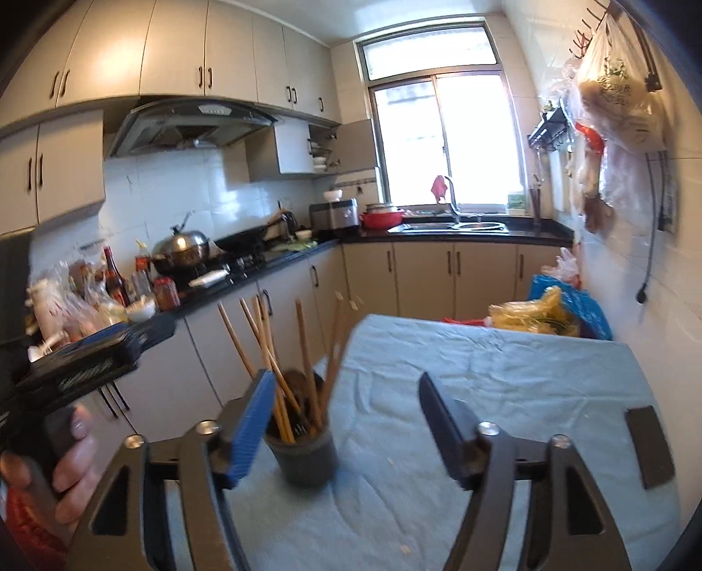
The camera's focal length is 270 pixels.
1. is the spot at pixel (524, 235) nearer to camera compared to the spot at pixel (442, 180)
yes
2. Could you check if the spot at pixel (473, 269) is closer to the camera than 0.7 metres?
no
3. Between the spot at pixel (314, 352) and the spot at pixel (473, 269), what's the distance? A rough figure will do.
around 1.0 metres
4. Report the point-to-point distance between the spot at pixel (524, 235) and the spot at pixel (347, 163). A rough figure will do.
around 1.5 metres
